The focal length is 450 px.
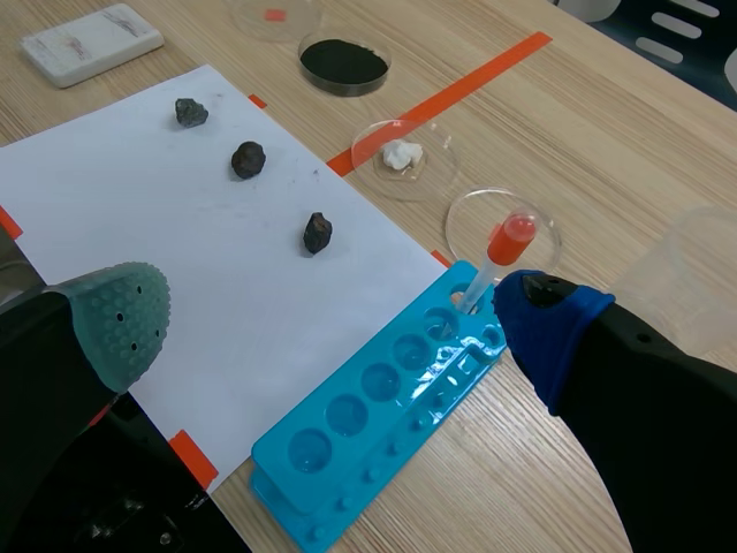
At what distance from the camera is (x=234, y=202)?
34.0 cm

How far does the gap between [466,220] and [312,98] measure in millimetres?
181

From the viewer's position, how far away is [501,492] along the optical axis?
26.2cm

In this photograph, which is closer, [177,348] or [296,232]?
[177,348]

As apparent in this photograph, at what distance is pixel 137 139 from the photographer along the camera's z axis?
35.8 centimetres

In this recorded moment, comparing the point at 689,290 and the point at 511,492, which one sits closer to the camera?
the point at 511,492

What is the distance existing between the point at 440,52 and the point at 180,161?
0.287 meters

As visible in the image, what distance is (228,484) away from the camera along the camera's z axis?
246 millimetres

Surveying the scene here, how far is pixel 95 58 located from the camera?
0.380m

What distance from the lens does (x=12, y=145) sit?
1.113ft

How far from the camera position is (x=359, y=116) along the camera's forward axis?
0.403 metres

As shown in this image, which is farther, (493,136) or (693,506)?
(493,136)

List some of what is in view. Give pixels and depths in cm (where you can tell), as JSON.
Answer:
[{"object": "blue rack", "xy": [380, 398], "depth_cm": 24.8}, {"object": "red-capped tube", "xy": [498, 257]}]

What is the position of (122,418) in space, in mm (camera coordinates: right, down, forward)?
(-145, 83, 255)

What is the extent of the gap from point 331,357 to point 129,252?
158 millimetres

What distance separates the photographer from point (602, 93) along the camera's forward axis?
466 millimetres

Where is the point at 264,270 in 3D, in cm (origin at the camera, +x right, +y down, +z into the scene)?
(-7.8, -0.3, 31.5)

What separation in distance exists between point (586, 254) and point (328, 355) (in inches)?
8.69
